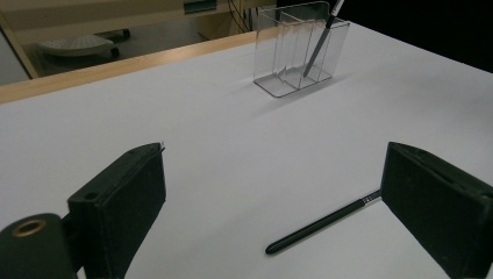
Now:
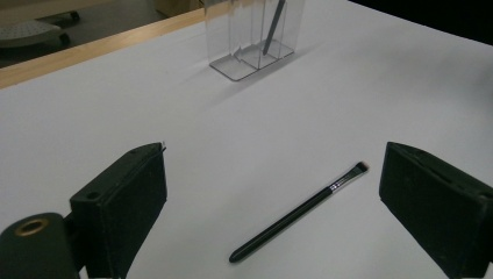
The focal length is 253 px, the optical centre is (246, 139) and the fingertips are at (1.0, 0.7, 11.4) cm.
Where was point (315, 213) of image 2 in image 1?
[348, 221]
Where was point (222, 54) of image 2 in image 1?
[266, 72]
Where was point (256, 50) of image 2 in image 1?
[297, 72]
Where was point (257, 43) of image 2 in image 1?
[298, 66]
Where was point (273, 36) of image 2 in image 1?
[314, 61]
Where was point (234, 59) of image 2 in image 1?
[277, 78]
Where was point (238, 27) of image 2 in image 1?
[284, 50]
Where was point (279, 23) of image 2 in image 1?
[322, 50]
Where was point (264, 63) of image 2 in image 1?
[304, 84]
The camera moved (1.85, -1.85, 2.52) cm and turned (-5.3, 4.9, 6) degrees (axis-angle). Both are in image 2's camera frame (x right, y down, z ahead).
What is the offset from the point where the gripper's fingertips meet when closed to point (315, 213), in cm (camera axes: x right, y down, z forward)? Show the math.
Match in image 1: (348, 221)
Lens distortion: small
Corrected for the turn = (348, 221) rotated by (5.3, -4.9, -6) degrees = (328, 184)
Shift in y = 184 − 213 = -29 px
Pixels from centre = 184 − 139 = 45 px
Depth = (focal length × move down − pixels from centre × move ahead) ÷ shift = (253 × (-1.85) − 45 × 2.52) ÷ (-29) = (-468.05 − 113.4) ÷ (-29) = -581.45 ÷ (-29) = 20.1 cm
Right of the camera = (x − centre x) × depth ÷ focal length = (315 − 246) × 20.1 ÷ 253 = 5.5 cm
Down from the camera = (y − centre y) × depth ÷ focal length = (213 − 139) × 20.1 ÷ 253 = 5.9 cm
From the fingertips = (right, down, depth) − fingertips = (5.5, 5.9, 20.1) − (1.0, 0.7, 11.4) = (4.5, 5.2, 8.7) cm
Would the fingertips close on that exact spot? no
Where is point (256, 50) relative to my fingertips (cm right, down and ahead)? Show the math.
Match in image 1: (297, 72)
Lens distortion: small, but the shift is too small to rely on once the turn is undone
Depth by eye ≈ 31.8 cm
Right of the camera = (x − centre x) × depth ÷ focal length = (256 − 246) × 31.8 ÷ 253 = 1.3 cm
Down from the camera = (y − centre y) × depth ÷ focal length = (50 − 139) × 31.8 ÷ 253 = -11.2 cm
From the fingertips = (right, down, depth) − fingertips = (1.3, -11.2, 31.8) − (1.0, 0.7, 11.4) = (0.3, -11.9, 20.4) cm
Would the fingertips close on that exact spot? no
